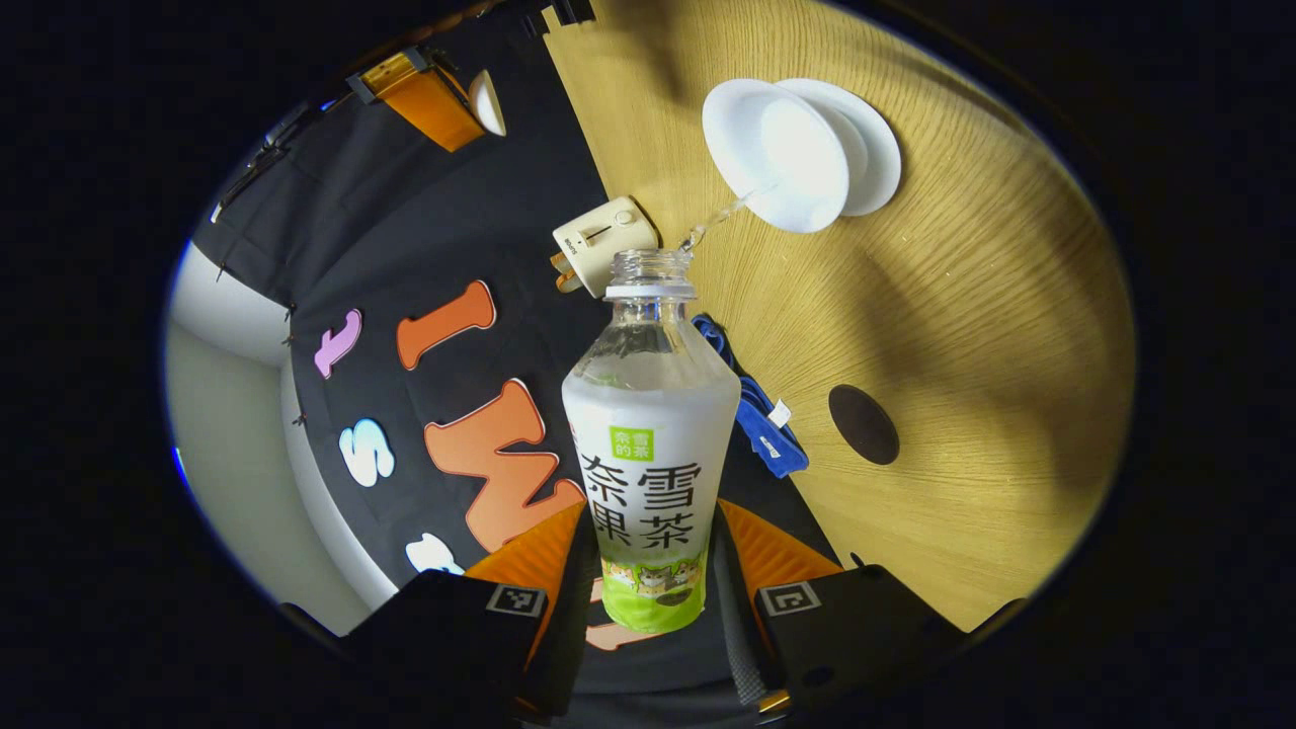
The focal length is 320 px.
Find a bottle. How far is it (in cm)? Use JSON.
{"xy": [650, 386], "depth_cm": 8.4}
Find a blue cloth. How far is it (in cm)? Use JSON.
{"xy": [776, 447], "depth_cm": 52.1}
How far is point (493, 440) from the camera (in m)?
0.620
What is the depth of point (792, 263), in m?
0.222
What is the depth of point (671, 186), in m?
0.340
